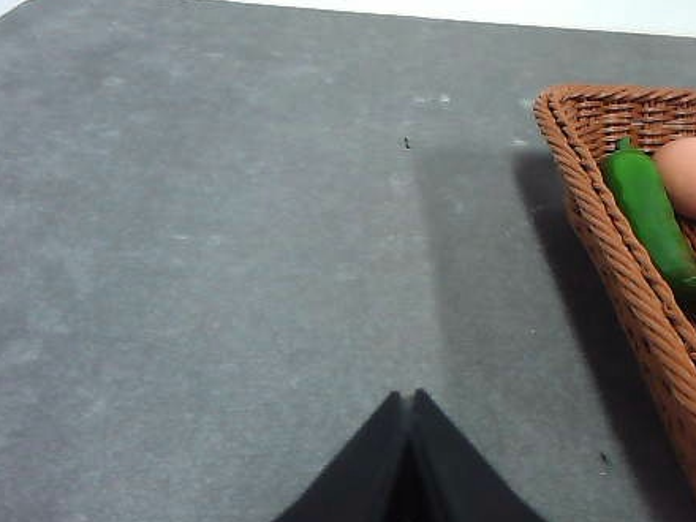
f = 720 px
- I want to know how far the surface at x=461, y=146 is from the camera. Give it in inches. Write numbers in words.
- Nineteen inches.
- The surface at x=204, y=427 or the surface at x=204, y=133, which one's closer?
- The surface at x=204, y=427.
- Distance of the surface at x=578, y=252 from the lens, in inches? Write numbers in words.
- Fifteen inches.
- What's the spatial distance between the surface at x=374, y=5 and the surface at x=204, y=427, in inches? Write numbers in words.
- Twenty-one inches.
- How far into the scene is the surface at x=135, y=102, counting from the camera, in inches? Write numbers in words.
- Twenty inches.
- From this vantage point, how far off is the surface at x=374, y=5, in inches? Write numbers in words.
- Twenty-seven inches.
- Is the gap between the camera and the surface at x=502, y=318 smaller than 5 inches?
- No.
